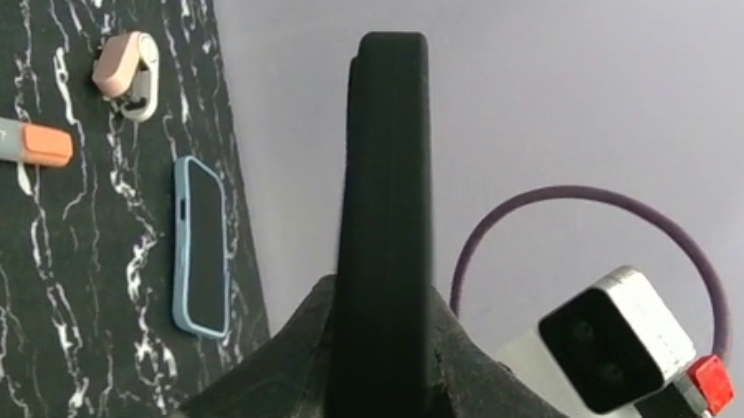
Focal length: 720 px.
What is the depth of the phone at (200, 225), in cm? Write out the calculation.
Actual size ≈ 15.6 cm
Opposite edges: (200, 161), (200, 336)
Apparent size = 336 − 161 = 175 px
Depth = focal length × actual size ÷ apparent size = 720 × 15.6 ÷ 175 = 64.2 cm
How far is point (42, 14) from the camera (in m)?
0.47
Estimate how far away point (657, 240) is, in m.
0.72
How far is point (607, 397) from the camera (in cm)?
26.1
